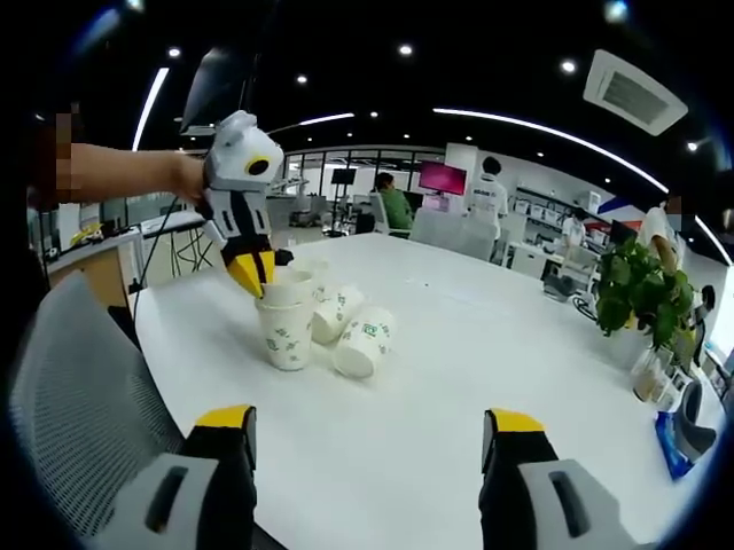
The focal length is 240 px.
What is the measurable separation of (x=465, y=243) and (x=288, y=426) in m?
1.167

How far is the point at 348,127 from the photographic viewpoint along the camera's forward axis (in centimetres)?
451.5

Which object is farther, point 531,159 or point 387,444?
point 531,159

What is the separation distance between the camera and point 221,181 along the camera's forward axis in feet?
0.657

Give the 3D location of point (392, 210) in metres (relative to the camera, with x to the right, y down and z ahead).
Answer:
(0.232, -0.774, 2.153)

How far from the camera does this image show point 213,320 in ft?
1.123

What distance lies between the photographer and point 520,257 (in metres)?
2.459

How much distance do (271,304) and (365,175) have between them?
213.91 inches

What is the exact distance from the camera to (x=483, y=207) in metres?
2.089

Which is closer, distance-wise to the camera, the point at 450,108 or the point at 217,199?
the point at 217,199

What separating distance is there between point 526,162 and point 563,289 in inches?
188.89

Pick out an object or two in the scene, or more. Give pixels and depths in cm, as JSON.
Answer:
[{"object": "white table", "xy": [459, 378], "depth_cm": 29.8}]

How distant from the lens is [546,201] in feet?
12.118

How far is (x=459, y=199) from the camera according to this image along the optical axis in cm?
315.9

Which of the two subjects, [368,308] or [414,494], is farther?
[368,308]

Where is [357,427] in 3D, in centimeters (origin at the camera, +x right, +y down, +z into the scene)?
(-1.0, 13.3, 21.4)

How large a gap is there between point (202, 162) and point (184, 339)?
249mm

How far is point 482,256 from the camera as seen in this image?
1099 millimetres
